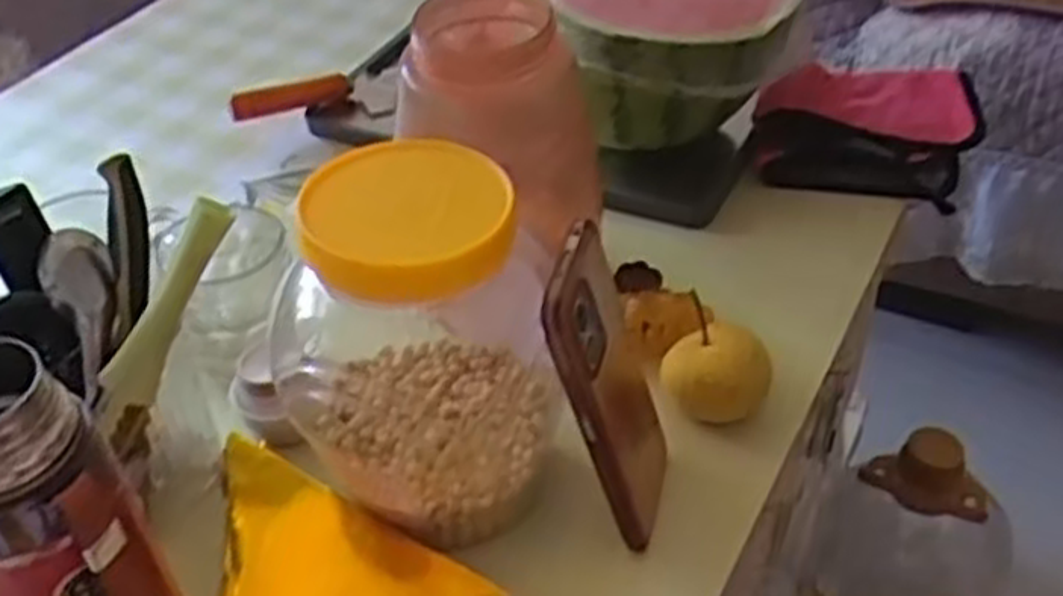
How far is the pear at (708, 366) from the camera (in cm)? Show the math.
Endpoints: (674, 344), (761, 403)
Actual span ≈ 6.0 cm
Span in the image = √((761 − 674)² + (403 − 344)²) = 105 px
Focal length ≈ 1080 px
Distance from the camera = focal length × actual span ÷ span in the image = 1080 × 6.0 ÷ 105 = 61.7 cm
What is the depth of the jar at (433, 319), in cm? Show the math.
Endpoints: (440, 140), (440, 549)
Actual span ≈ 20.4 cm
Span in the image = 549 − 140 = 409 px
Distance from the camera = focal length × actual span ÷ span in the image = 1080 × 20.4 ÷ 409 = 53.9 cm
